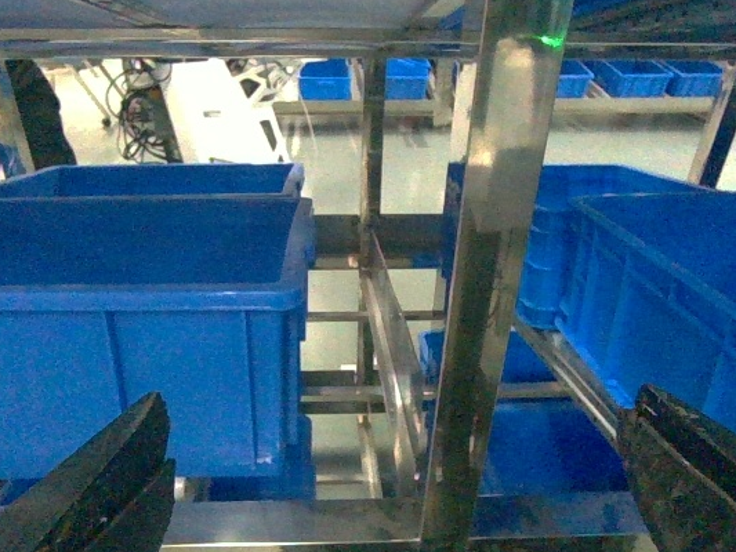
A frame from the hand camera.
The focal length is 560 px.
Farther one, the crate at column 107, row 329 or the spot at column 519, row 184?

That would be the crate at column 107, row 329.

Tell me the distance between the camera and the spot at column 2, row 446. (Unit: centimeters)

Looks like 43.9 centimeters.

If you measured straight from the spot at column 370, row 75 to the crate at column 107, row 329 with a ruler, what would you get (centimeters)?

About 70.2 centimeters.

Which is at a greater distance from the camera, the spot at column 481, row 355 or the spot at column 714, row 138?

The spot at column 714, row 138 lies farther out.

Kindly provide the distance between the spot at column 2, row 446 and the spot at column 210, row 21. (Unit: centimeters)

Around 38.4 centimeters, point to point.

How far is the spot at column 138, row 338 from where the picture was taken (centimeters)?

It's about 40.3 centimeters away.

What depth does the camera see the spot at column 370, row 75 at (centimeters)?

Its depth is about 95.2 centimeters.

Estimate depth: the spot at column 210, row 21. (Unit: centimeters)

About 45.3 centimeters from the camera.

